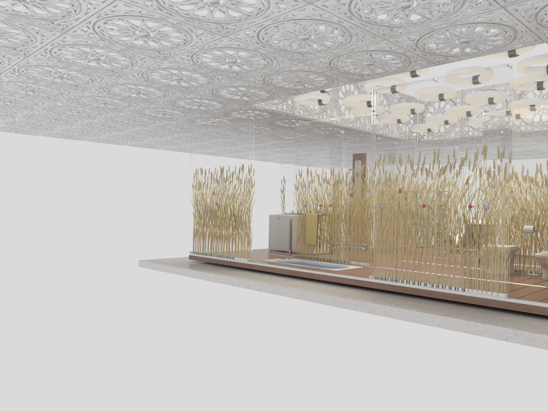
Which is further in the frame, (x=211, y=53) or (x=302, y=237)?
(x=302, y=237)

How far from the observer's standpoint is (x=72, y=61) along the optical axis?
6.14m

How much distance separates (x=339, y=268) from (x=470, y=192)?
8.59 ft

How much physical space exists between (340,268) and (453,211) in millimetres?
2712

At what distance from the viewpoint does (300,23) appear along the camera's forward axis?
4713mm

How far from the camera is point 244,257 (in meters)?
8.36

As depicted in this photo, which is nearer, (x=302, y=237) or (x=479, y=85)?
(x=479, y=85)

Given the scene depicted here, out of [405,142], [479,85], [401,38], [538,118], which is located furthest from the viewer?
[538,118]

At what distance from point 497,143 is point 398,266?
1943 millimetres

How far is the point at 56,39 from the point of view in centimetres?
532

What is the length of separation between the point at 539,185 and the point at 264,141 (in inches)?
297

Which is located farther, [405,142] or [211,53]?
[405,142]

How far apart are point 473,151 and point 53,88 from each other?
6295 millimetres

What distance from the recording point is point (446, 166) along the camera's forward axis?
576cm

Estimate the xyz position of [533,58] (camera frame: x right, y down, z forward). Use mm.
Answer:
(3552, -2008, 6488)

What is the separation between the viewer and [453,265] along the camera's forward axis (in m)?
5.67

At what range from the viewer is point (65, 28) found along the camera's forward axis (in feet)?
16.3

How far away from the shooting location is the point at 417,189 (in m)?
6.03

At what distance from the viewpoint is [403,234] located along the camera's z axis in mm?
6154

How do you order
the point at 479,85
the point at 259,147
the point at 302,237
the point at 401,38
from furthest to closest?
the point at 259,147 → the point at 302,237 → the point at 479,85 → the point at 401,38

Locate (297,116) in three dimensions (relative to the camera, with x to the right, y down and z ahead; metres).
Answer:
(0.47, -1.79, 9.53)

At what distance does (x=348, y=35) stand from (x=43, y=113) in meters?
7.24

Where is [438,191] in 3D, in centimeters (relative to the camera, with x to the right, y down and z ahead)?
(202, -17, 583)
